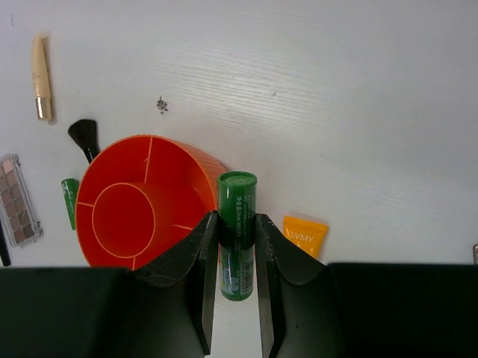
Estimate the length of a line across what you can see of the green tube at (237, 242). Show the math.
Real span: about 6.5 cm
Opposite edges: (237, 171), (237, 300)
Span in the image = 300 - 171 = 129 px
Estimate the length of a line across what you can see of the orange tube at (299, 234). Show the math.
Real span: about 4.2 cm
Opposite edges: (282, 229), (323, 242)
Span in the image = sqrt((323 - 282)^2 + (242 - 229)^2) = 43 px
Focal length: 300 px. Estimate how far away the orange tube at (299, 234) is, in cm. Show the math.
Distance from the camera = focal length * real span / span in the image = 300 * 4.2 / 43 = 29.3 cm
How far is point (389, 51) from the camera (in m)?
0.29
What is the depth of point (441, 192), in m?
0.28
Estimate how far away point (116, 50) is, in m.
0.38
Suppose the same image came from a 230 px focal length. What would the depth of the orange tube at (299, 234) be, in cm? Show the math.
Distance from the camera = focal length * real span / span in the image = 230 * 4.2 / 43 = 22.5 cm
